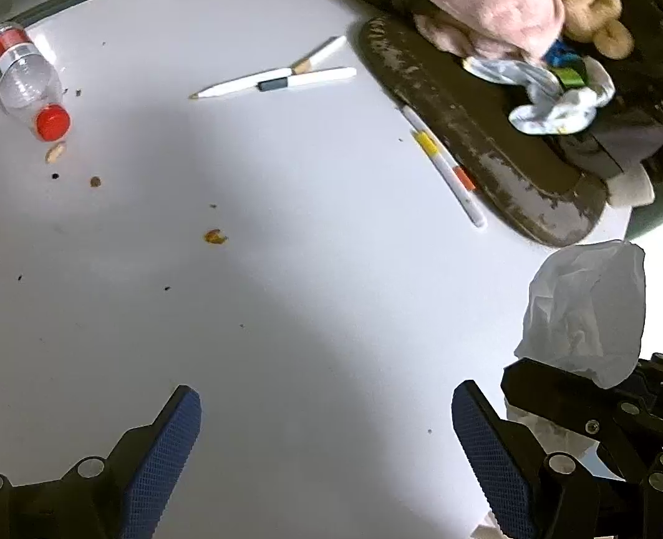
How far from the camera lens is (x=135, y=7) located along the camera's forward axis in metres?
0.379

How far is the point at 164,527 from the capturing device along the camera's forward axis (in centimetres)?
19.7

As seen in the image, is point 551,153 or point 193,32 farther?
point 551,153

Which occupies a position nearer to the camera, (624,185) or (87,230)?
(87,230)

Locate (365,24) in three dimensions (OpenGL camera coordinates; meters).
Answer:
(0.048, 0.340, -0.455)

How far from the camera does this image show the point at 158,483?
2.90 inches

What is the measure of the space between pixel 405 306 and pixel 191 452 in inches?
7.97

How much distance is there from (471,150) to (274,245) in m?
0.240

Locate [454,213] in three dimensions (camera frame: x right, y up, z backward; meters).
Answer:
(0.126, 0.058, -0.377)

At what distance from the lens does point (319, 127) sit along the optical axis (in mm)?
369

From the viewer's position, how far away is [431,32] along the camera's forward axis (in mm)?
436

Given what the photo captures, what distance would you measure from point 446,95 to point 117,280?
38.9 cm

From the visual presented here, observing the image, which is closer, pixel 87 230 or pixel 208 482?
pixel 208 482

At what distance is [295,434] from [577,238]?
0.392m

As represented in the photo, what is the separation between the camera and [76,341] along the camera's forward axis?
0.227 metres

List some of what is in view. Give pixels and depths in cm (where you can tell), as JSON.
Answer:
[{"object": "table", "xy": [267, 270], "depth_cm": 29.3}, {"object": "clear plastic bottle", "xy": [17, 77]}, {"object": "dark bag", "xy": [662, 54]}, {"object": "marker", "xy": [445, 170], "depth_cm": 39.1}]

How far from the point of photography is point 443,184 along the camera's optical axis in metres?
0.389

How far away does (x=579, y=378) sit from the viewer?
0.328 ft
